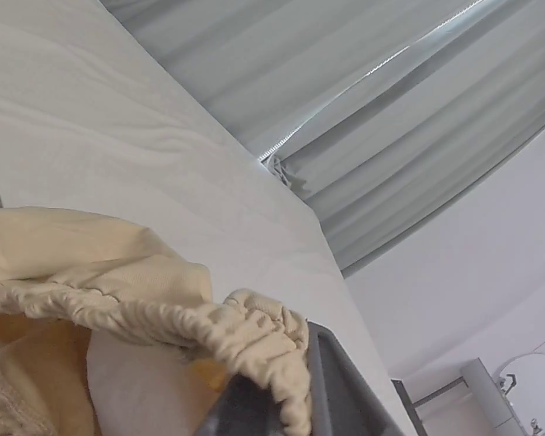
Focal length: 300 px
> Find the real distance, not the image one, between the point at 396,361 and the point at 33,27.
I'd say 2488 mm.
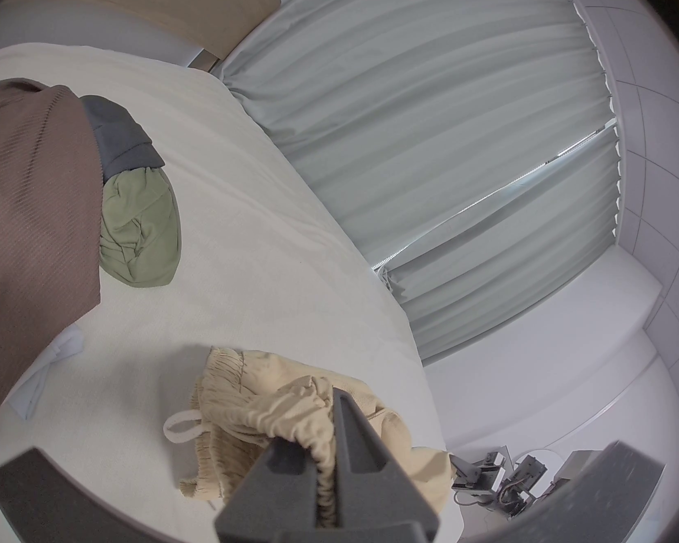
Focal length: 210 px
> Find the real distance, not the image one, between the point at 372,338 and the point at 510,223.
I'd say 1276 mm.
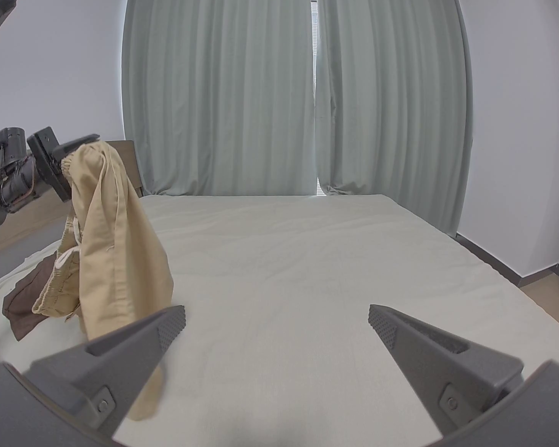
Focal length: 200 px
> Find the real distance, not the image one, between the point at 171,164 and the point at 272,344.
I'd say 1487 mm.
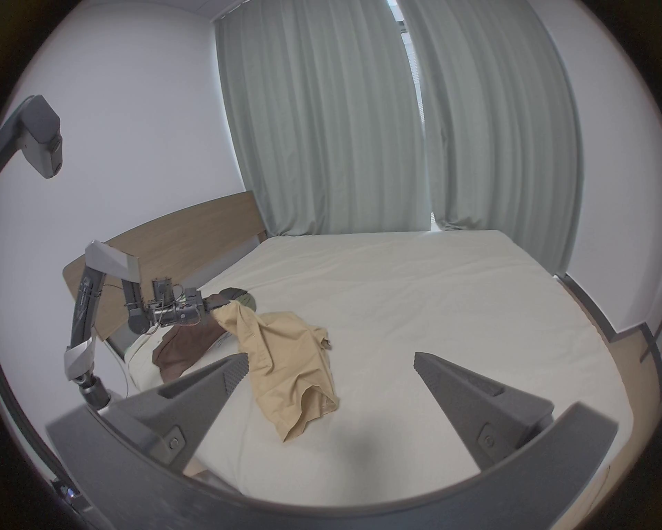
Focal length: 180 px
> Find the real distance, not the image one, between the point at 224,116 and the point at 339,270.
I'd say 1694 mm.
